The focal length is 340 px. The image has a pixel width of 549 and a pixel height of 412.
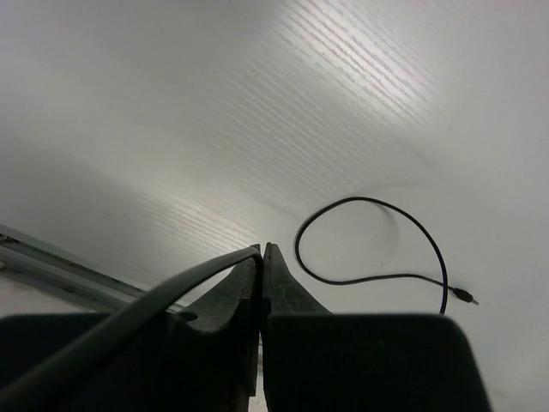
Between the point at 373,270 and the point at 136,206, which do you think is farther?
the point at 373,270

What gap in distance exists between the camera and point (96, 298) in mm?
228

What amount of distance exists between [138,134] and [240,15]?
0.09 m

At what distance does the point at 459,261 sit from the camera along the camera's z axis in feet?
0.92

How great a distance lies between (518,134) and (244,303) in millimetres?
263

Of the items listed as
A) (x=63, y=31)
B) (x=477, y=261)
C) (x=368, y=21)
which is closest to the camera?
(x=63, y=31)

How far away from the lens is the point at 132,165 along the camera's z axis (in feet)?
0.67

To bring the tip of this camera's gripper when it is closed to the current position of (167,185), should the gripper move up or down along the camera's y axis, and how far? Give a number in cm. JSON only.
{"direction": "up", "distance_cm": 3.3}

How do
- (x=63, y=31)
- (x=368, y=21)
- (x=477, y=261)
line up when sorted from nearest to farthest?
(x=63, y=31) → (x=368, y=21) → (x=477, y=261)

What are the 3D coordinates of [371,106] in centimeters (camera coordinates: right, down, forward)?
(6.2, -6.6, 22.0)

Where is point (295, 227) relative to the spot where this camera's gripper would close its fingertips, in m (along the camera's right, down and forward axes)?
(0.019, -0.006, 0.090)

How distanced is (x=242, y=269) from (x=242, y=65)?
5.30 inches

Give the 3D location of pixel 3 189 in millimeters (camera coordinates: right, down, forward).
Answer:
(-158, -11, 193)

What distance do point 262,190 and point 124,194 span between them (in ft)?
0.28

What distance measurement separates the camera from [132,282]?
229 millimetres

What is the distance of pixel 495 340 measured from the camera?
0.32 m

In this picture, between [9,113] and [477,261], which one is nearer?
[9,113]

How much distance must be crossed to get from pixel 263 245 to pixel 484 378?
0.28 m

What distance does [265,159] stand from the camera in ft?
0.71

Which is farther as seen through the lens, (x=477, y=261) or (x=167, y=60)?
(x=477, y=261)

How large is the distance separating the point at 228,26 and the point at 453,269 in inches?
9.84

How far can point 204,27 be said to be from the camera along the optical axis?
18.6cm

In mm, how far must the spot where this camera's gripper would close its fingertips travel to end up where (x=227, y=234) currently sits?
86

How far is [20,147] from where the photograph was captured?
0.19 m

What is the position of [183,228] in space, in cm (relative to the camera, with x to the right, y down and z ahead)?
(-6.1, 1.3, 22.3)

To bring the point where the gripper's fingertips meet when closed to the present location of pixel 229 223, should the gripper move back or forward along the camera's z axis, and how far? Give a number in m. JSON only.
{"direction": "forward", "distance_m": 0.079}

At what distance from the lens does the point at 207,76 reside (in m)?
0.20
